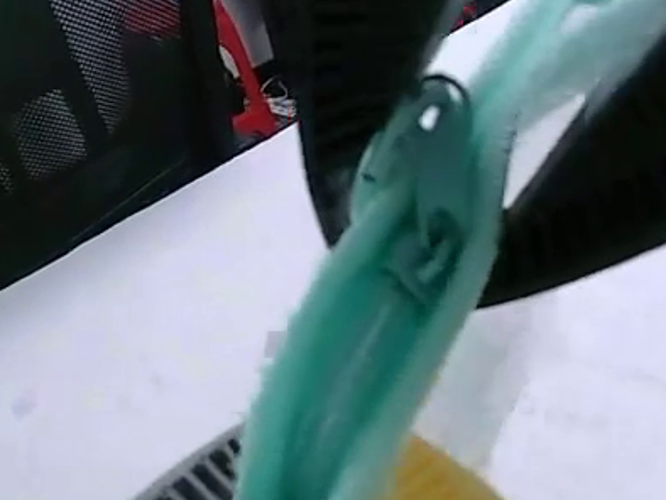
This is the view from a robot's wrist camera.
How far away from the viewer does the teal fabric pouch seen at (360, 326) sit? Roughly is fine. 0.10m
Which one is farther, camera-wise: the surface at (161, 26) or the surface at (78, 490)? the surface at (161, 26)
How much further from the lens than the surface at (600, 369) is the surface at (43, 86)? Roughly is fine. 0.29m
